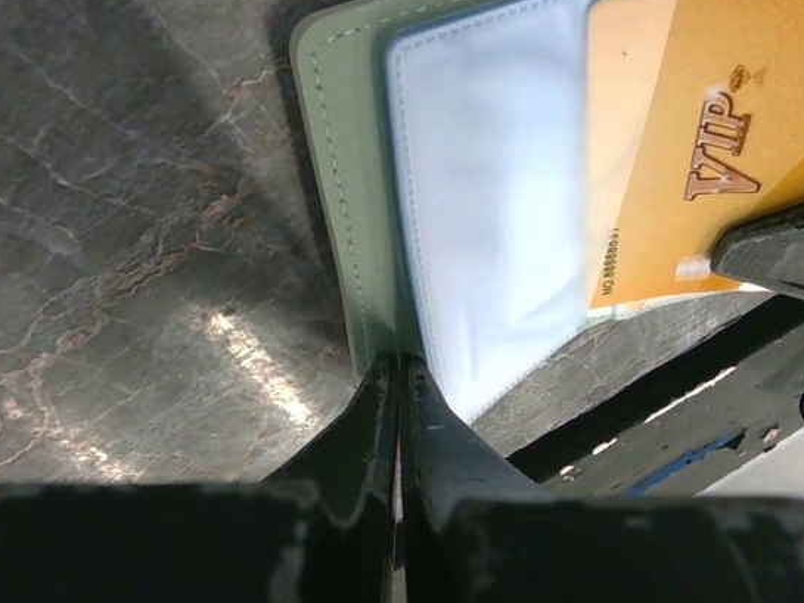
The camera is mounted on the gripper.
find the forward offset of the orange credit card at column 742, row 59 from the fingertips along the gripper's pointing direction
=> 0.024 m
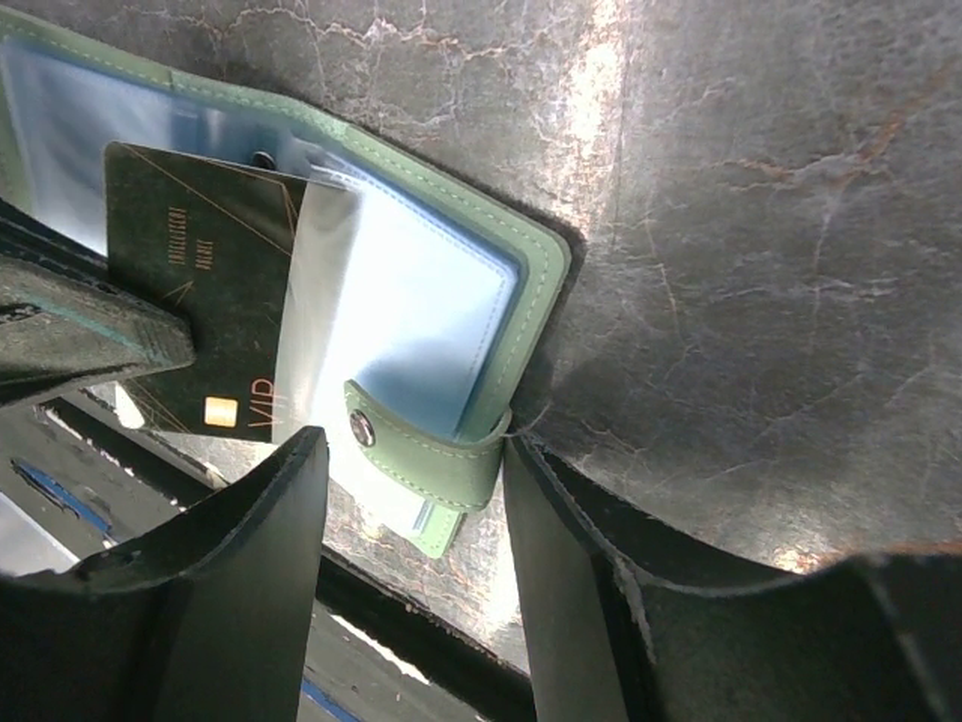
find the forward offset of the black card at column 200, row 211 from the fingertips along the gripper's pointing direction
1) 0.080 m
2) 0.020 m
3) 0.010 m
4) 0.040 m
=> 4)
